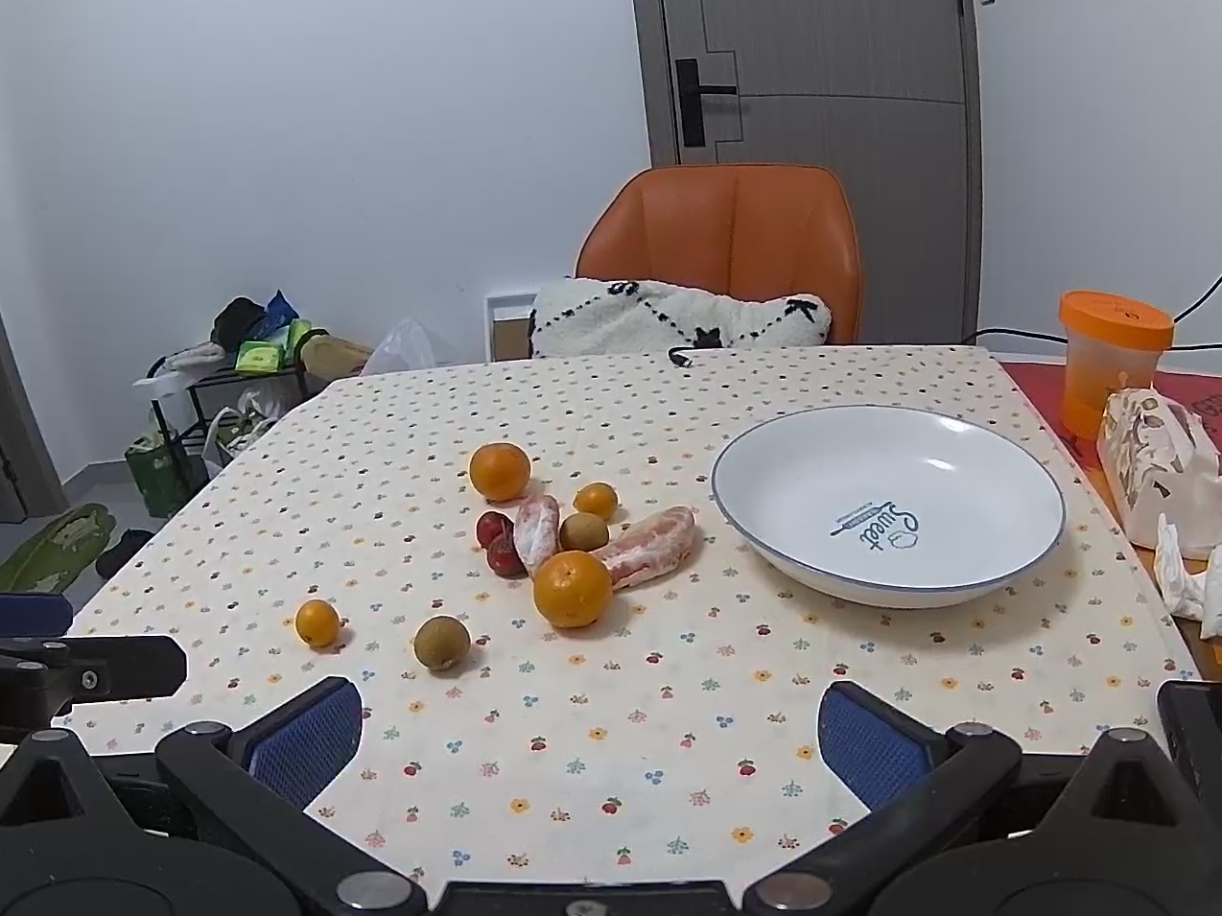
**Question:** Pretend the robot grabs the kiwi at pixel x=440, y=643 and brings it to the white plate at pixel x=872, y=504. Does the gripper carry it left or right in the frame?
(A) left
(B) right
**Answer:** (B)

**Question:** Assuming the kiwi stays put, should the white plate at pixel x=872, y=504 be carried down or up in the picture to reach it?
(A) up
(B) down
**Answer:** (B)

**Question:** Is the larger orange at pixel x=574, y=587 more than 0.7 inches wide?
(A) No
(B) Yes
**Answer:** (B)

